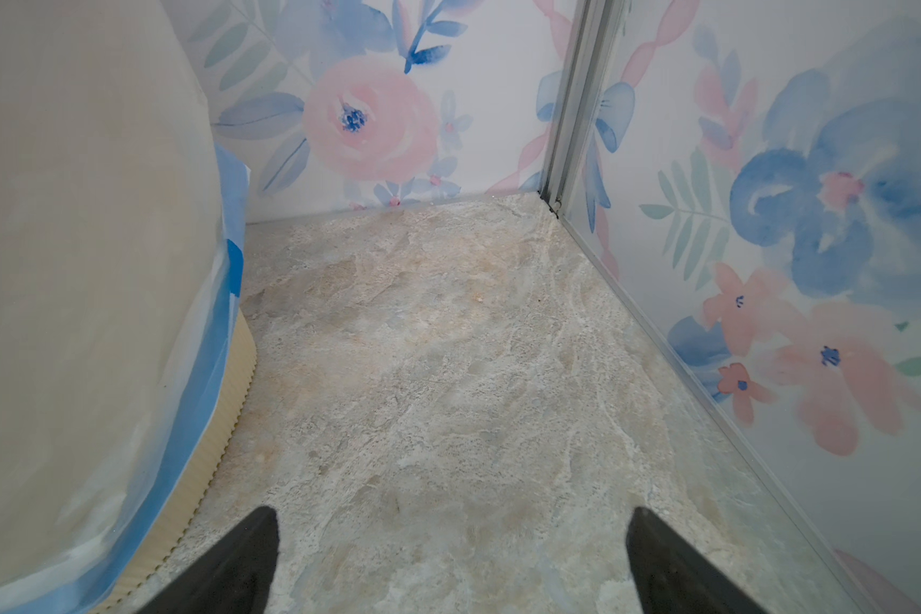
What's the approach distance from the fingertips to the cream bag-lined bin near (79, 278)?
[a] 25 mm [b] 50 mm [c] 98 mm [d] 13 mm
[b]
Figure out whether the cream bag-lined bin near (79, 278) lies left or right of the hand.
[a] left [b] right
[a]
